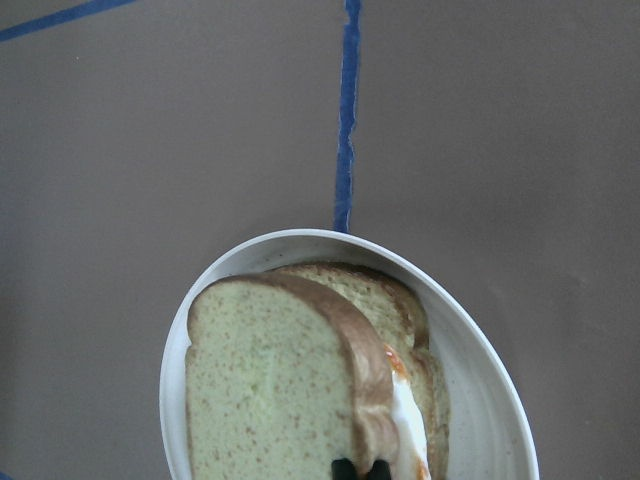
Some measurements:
> please estimate depth for the spot at pixel [591, 60]
A rough figure will do.
About 19 centimetres
> please estimate depth for the spot at pixel [477, 215]
A rough figure will do.
About 21 centimetres
> please estimate depth for the spot at pixel [222, 379]
A rough figure will do.
About 16 centimetres
> please estimate depth for the spot at pixel [328, 451]
A rough figure will do.
About 14 centimetres
> please estimate depth for the spot at pixel [487, 117]
A rough figure will do.
About 21 centimetres
> please estimate depth for the spot at pixel [574, 323]
A rough figure will do.
About 19 centimetres
> Tell me the distance from the viewpoint to the spot at pixel [63, 133]. A rough figure will do.
About 37 centimetres
